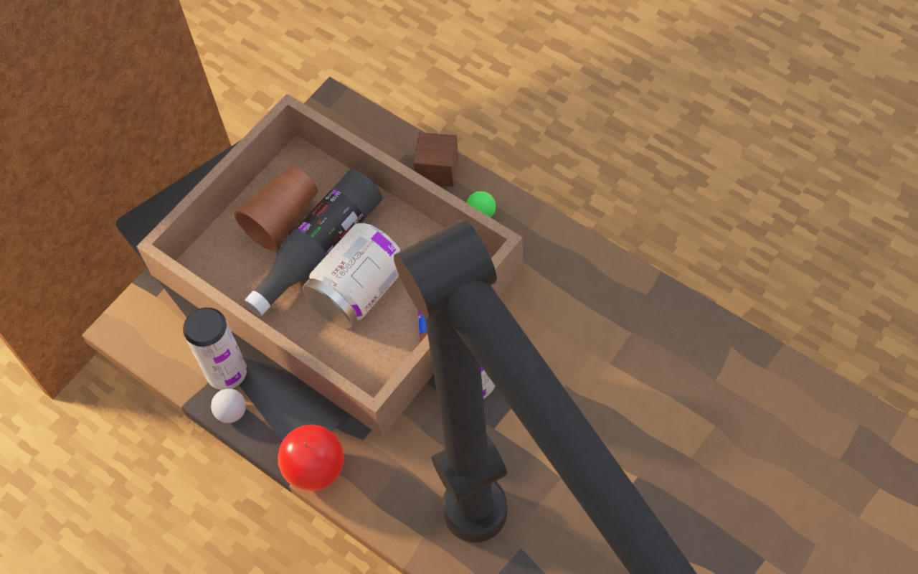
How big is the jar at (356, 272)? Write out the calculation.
Actual size ≈ 13.2 cm
Edges: (320, 313), (389, 236)
Apparent size = sqrt((389 - 320)^2 + (313 - 236)^2) = 103 px
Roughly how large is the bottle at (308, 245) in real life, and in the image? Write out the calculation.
Actual size ≈ 23.7 cm
Edges: (249, 309), (370, 180)
Apparent size = sqrt((370 - 249)^2 + (309 - 180)^2) = 177 px
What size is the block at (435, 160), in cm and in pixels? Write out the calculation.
Actual size ≈ 6.7 cm
Edges: (433, 182), (438, 133)
Apparent size = sqrt((438 - 433)^2 + (182 - 133)^2) = 49 px
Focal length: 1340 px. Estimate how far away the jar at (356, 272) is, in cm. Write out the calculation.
Depth = focal length * actual size / apparent size = 1340 * 13.2 / 103 = 171.7 cm
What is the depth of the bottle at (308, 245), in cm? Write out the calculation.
Depth = focal length * actual size / apparent size = 1340 * 23.7 / 177 = 179.4 cm
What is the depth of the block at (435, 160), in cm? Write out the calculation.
Depth = focal length * actual size / apparent size = 1340 * 6.7 / 49 = 183.2 cm
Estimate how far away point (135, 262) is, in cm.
239.7
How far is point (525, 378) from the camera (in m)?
1.062
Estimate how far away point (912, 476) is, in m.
1.604
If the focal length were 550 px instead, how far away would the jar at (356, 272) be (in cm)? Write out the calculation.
Depth = focal length * actual size / apparent size = 550 * 13.2 / 103 = 70.5 cm
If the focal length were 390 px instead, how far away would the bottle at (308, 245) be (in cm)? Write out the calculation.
Depth = focal length * actual size / apparent size = 390 * 23.7 / 177 = 52.2 cm
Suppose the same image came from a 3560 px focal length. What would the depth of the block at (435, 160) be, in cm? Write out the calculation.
Depth = focal length * actual size / apparent size = 3560 * 6.7 / 49 = 486.8 cm
